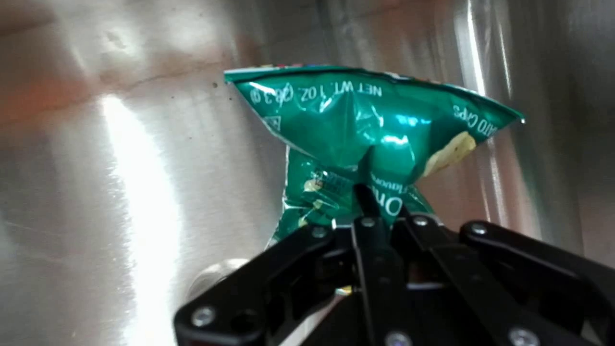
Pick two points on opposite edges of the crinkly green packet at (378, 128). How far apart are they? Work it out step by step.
Physical span ~ 5.8 cm
Edges: (369, 71), (394, 217)
Span in pixels = sqrt((394 - 369)**2 + (217 - 71)**2) = 148 px
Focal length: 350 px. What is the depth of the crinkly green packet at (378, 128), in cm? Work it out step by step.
Depth = focal length * physical span / span in pixels = 350 * 5.8 / 148 = 13.7 cm
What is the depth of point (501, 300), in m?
0.08
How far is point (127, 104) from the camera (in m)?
0.19
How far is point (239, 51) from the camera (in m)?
0.19
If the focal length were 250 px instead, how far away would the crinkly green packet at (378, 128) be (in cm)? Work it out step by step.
Depth = focal length * physical span / span in pixels = 250 * 5.8 / 148 = 9.8 cm
